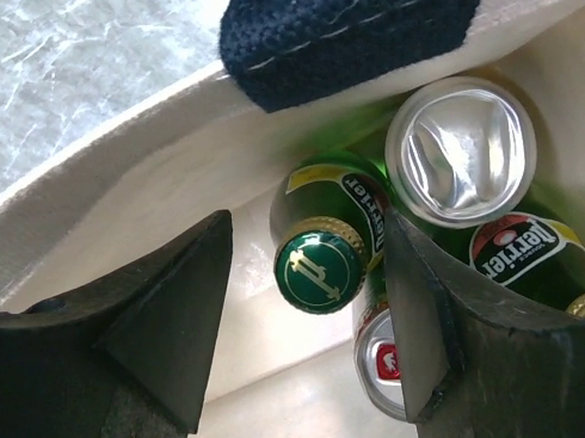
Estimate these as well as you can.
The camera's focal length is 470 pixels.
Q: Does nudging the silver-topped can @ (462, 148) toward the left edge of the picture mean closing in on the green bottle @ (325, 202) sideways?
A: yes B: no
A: A: yes
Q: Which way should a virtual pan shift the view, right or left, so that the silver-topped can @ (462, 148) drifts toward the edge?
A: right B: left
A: B: left
